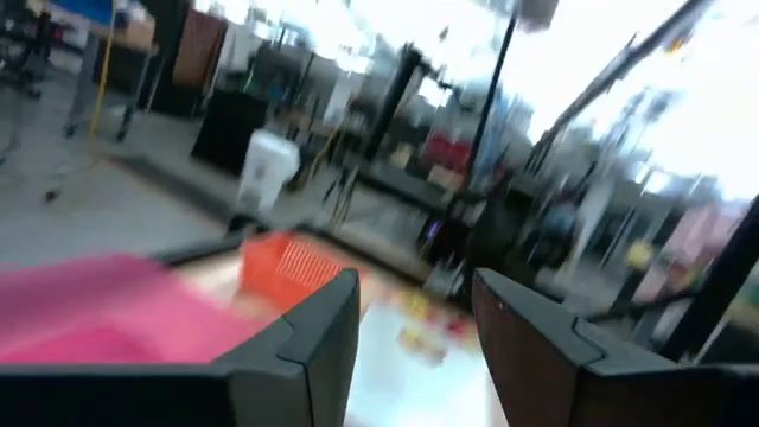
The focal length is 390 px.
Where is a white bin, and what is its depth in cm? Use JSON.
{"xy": [273, 158], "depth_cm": 371.8}
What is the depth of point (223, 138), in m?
4.11
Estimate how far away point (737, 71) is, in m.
3.38
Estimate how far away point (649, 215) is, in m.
3.96
